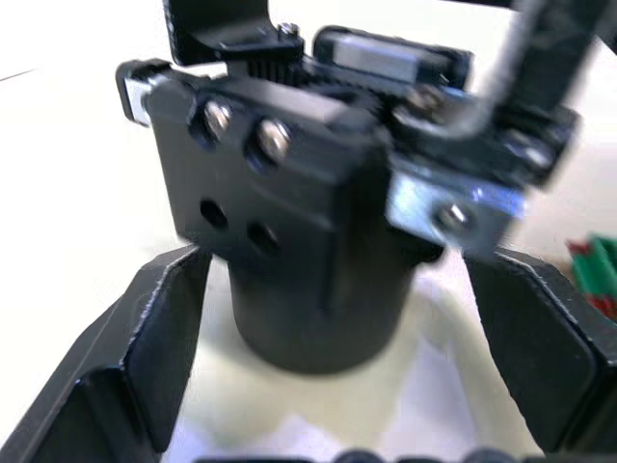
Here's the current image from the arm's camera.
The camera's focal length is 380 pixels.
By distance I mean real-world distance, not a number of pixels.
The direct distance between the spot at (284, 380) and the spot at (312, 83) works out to 2.7 inches.
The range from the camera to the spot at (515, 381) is 3.0 inches.
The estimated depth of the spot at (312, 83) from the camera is 3.1 inches.
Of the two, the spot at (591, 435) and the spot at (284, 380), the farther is the spot at (284, 380).
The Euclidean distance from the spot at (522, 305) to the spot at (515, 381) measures 0.7 inches.
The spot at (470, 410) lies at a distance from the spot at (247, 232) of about 2.8 inches.
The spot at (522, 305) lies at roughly 2.8 inches from the camera.
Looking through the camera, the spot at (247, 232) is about 2.4 inches away.
